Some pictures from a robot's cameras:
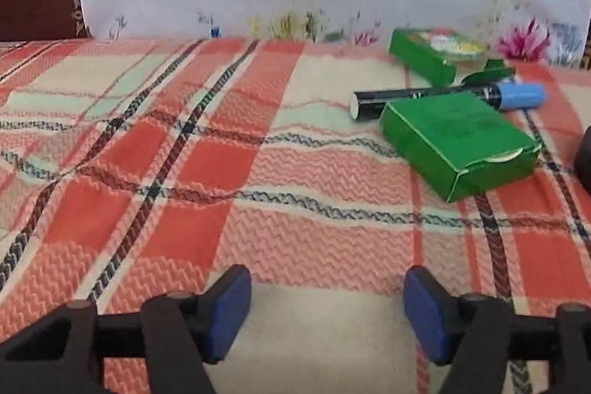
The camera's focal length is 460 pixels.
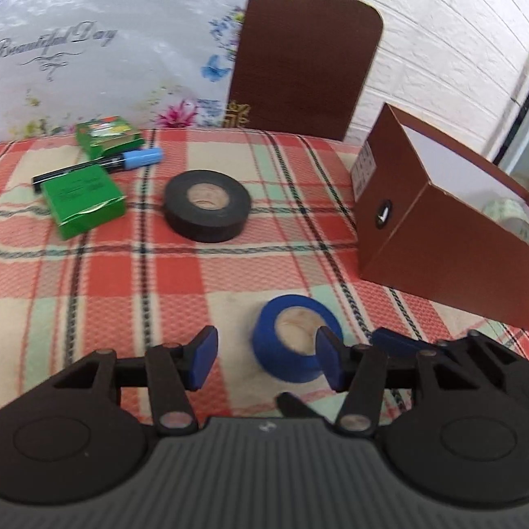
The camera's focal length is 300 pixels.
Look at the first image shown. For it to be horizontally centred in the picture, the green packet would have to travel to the left.
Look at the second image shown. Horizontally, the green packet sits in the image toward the left.
